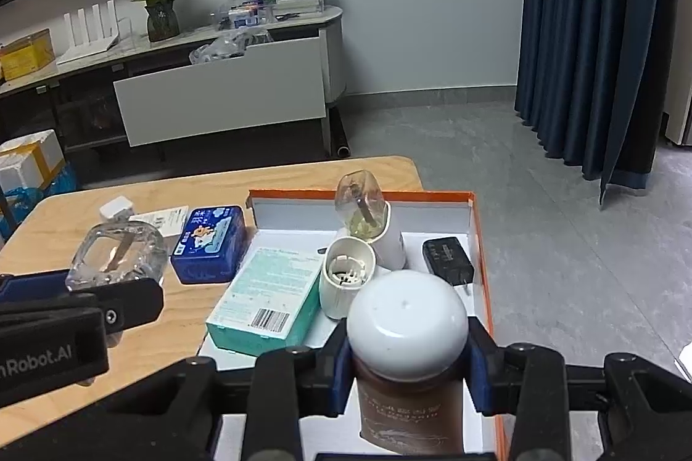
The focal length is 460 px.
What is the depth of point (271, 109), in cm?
122.4
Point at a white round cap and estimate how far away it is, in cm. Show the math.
Location: (407, 318)
Edges: (347, 326), (467, 326)
Span in the image = 467 − 347 = 120 px
True span ≈ 2.9 cm
Depth = focal length × true span ÷ span in the image = 460 × 2.9 ÷ 120 = 11.1 cm
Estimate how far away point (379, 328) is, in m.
0.104
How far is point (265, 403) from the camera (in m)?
0.073
